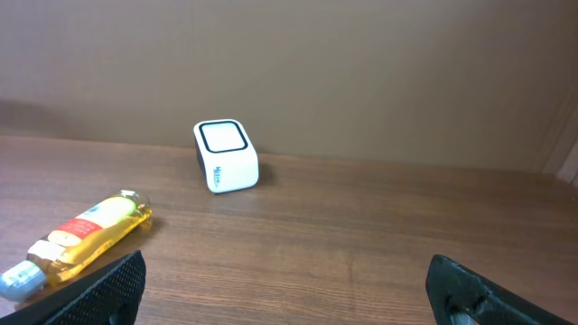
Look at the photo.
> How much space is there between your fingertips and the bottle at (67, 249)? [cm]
31.1 cm
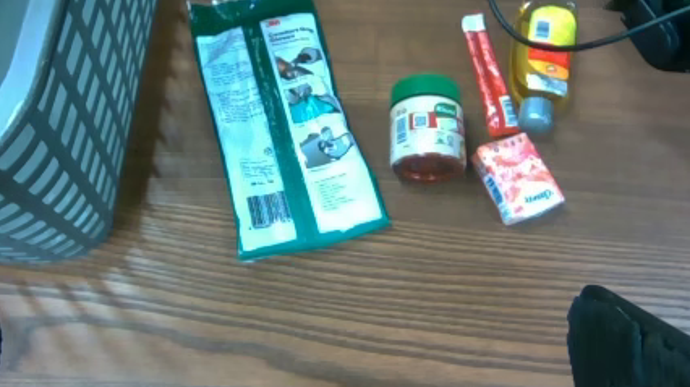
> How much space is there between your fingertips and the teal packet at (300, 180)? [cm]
39.2 cm
